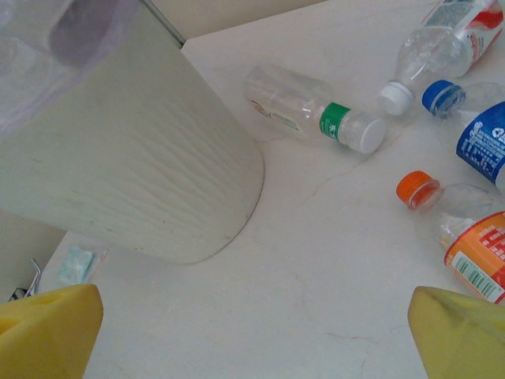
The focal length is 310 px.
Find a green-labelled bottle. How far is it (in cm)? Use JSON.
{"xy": [316, 110], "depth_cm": 34.9}
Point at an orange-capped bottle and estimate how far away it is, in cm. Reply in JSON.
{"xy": [465, 233], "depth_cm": 20.4}
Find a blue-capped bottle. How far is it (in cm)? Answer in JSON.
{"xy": [473, 130], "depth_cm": 23.7}
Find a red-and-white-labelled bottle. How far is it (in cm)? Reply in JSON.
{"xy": [454, 31], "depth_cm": 28.1}
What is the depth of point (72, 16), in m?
0.203
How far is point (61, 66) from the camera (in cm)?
20.0
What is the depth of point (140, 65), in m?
0.248
